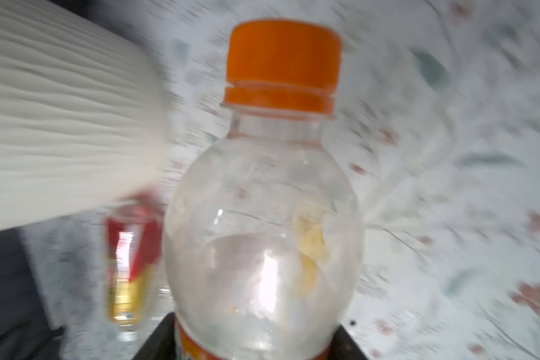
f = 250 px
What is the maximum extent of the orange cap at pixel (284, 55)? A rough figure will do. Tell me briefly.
The length of the orange cap at pixel (284, 55) is about 3 cm.

